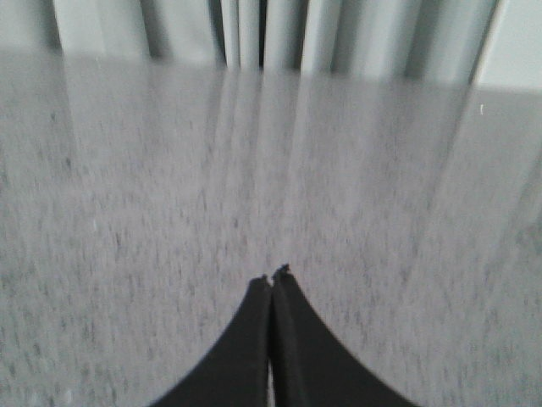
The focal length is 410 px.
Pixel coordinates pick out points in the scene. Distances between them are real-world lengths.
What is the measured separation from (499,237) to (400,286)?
91mm

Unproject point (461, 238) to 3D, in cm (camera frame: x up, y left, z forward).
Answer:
(-2.8, -11.8, 26.2)

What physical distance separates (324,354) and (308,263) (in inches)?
6.12

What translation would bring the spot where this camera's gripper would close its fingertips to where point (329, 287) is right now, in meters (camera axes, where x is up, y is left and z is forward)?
(-0.016, -0.028, 0.097)

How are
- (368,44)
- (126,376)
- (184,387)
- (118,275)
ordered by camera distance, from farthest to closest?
(368,44) → (118,275) → (126,376) → (184,387)

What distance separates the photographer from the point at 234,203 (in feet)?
0.909

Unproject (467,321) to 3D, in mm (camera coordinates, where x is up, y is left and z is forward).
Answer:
(-61, -93, 201)

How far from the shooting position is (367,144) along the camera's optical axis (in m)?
0.384

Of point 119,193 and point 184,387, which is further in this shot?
point 119,193

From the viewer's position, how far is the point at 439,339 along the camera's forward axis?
0.626ft

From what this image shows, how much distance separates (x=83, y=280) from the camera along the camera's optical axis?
206mm

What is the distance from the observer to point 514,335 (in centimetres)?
19.6

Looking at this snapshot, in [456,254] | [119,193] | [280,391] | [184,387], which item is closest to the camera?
[184,387]

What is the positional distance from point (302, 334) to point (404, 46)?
659 mm

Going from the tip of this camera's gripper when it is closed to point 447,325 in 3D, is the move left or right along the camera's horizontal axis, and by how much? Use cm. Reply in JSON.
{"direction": "right", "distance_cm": 8.2}

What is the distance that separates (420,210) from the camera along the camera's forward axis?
0.941ft

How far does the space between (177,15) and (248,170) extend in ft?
1.378

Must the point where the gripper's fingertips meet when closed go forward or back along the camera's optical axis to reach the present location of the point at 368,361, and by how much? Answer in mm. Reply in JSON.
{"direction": "forward", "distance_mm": 60}

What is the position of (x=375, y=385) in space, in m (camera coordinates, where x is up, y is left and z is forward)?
(-0.030, -0.016, 0.065)

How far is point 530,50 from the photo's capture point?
648mm

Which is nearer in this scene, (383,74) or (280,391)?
(280,391)

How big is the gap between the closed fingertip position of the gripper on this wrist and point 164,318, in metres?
0.091

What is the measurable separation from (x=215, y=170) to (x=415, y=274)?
6.45 inches

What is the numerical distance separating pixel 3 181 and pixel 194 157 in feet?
0.426

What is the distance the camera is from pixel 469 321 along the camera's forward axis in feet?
0.661

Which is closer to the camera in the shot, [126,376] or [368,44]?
[126,376]

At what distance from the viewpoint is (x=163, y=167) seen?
0.315m
